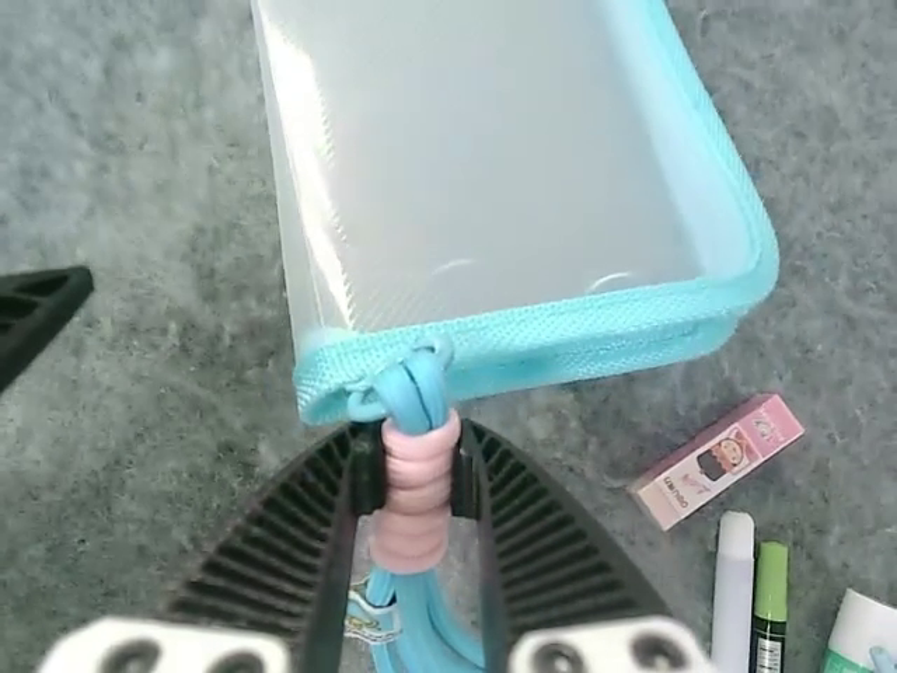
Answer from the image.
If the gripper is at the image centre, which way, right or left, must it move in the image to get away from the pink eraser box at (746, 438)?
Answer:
left
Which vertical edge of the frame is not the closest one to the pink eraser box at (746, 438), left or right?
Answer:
left
